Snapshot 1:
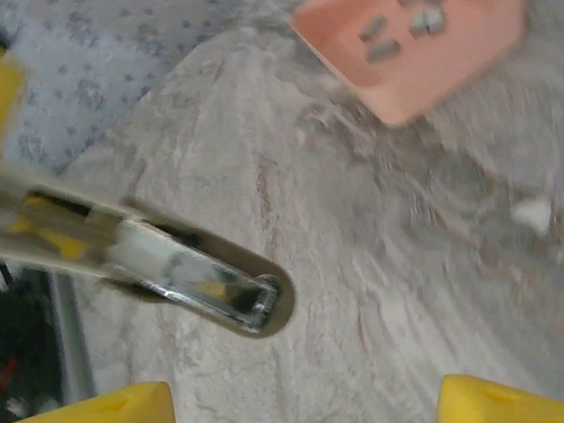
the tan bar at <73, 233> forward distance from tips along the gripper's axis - 4.0 cm.
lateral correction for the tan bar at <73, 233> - 6.3 cm left.
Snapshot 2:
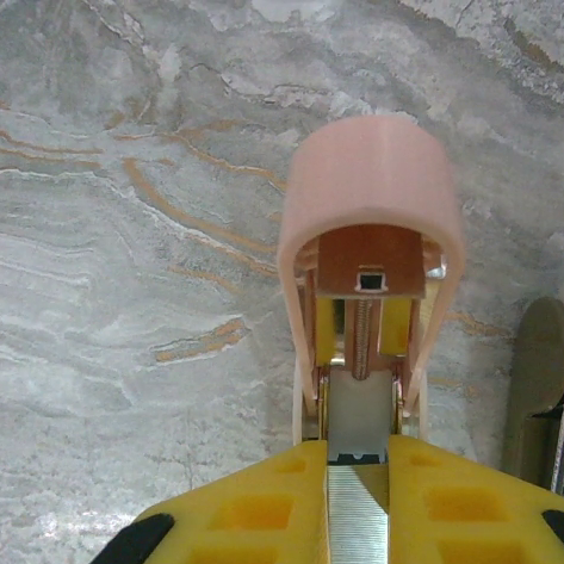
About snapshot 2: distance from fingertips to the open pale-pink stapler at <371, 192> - 6.3 cm.
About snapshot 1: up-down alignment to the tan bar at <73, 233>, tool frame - 2.1 cm up.
